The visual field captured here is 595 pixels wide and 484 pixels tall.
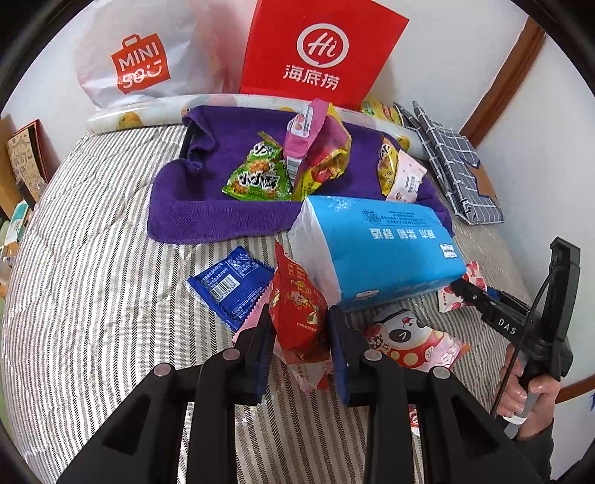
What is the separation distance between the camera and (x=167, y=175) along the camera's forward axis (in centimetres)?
16.2

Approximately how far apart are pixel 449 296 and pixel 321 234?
18.8 centimetres

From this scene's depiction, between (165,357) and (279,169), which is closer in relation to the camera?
(165,357)

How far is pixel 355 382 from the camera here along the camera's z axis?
0.063 m

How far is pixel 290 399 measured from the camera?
0.137 meters

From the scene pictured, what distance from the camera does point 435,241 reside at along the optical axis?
18.5 cm

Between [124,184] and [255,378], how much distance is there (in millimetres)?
259

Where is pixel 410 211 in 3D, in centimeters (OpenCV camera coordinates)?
(10.2, -3.9, 19.7)

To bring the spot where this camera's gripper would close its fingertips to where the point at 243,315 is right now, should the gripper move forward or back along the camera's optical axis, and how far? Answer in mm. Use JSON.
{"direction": "forward", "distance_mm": 20}

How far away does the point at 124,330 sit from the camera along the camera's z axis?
0.413 ft

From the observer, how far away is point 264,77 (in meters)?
0.294

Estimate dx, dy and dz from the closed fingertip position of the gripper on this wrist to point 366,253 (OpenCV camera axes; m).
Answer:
(0.044, -0.035, 0.021)

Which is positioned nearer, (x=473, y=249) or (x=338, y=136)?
(x=338, y=136)

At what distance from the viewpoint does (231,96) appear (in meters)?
0.267

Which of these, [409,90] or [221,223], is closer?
[221,223]

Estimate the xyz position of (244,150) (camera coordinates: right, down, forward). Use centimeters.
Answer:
(-7.4, -13.1, 26.7)

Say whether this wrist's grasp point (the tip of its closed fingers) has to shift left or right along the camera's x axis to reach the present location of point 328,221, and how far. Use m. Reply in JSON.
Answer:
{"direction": "right", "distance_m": 0.019}

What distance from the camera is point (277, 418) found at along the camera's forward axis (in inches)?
5.01

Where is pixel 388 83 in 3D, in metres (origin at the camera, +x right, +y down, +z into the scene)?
(0.209, -0.411, 0.413)

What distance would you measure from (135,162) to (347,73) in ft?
1.174

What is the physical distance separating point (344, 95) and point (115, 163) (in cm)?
38.3

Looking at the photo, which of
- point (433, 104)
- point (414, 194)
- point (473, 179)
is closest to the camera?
point (414, 194)

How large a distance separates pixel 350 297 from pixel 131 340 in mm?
160

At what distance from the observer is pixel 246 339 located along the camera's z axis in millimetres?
83

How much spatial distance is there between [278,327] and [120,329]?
135mm

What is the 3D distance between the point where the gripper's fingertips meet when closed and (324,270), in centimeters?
3.5

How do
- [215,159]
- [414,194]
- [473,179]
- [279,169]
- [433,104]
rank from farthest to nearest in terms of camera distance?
1. [433,104]
2. [473,179]
3. [414,194]
4. [215,159]
5. [279,169]
